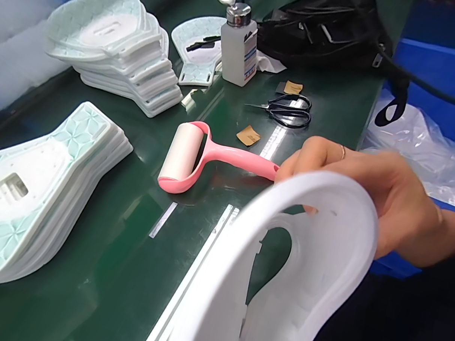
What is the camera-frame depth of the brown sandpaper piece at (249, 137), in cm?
38.5
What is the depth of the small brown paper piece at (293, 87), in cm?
44.2
